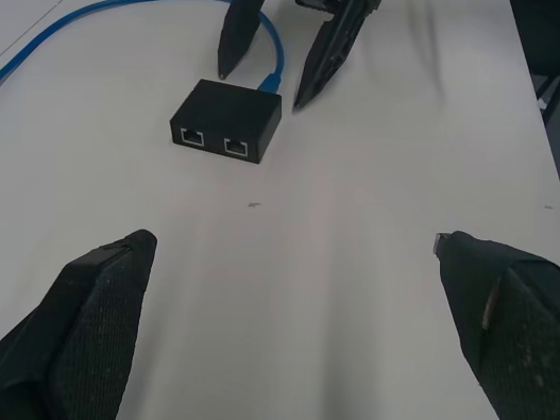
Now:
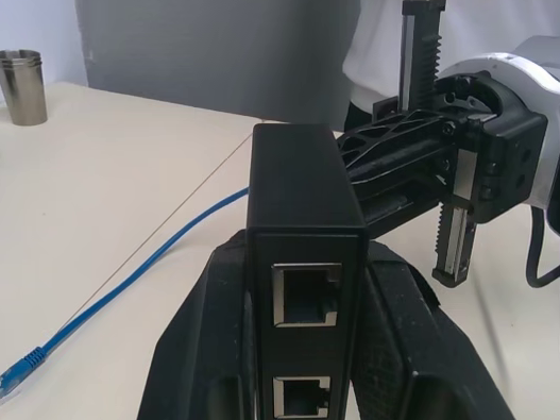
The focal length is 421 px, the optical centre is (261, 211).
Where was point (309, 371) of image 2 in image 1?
moved
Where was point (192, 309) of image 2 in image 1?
on the gripper
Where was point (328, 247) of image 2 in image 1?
moved
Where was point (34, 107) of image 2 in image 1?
out of view
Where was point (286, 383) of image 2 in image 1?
moved
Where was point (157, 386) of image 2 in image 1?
on the gripper
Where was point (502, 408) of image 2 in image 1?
on the gripper
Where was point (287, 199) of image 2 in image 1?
on the gripper
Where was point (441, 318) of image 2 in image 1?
on the gripper
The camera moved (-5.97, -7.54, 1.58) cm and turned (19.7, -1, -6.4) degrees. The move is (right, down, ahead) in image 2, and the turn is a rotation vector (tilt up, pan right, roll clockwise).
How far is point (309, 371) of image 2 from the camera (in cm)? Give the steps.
Same point in image 1: it moved, so can't triangulate
Estimated depth ≈ 8.1 cm
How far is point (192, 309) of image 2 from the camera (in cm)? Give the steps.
Same point in image 1: it moves with the camera, so can't triangulate
Estimated depth ≈ 7.0 cm
